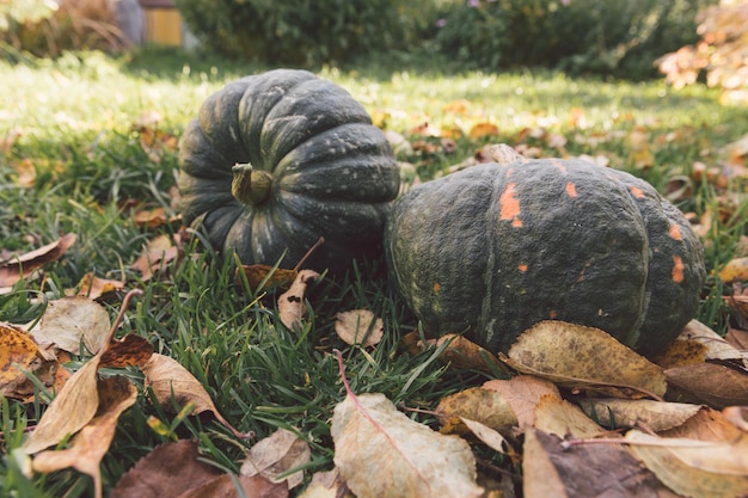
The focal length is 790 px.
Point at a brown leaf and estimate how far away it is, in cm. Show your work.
Location: (584, 361)
Edges: (515, 342), (664, 382)
Span in the image = sqrt((664 - 515)^2 + (382 - 342)^2) = 154 px
True span ≈ 8.5 cm
Depth = focal length * true span / span in the image = 790 * 8.5 / 154 = 43.6 cm
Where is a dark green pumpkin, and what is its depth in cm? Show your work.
Location: (545, 254)
Edges: (385, 240), (703, 266)
Span in the image = sqrt((703 - 385)^2 + (266 - 240)^2) = 319 px
True span ≈ 18.9 cm
Depth = focal length * true span / span in the image = 790 * 18.9 / 319 = 46.8 cm
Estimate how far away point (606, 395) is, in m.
0.440
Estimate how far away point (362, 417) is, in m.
0.406
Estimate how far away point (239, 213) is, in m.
0.595
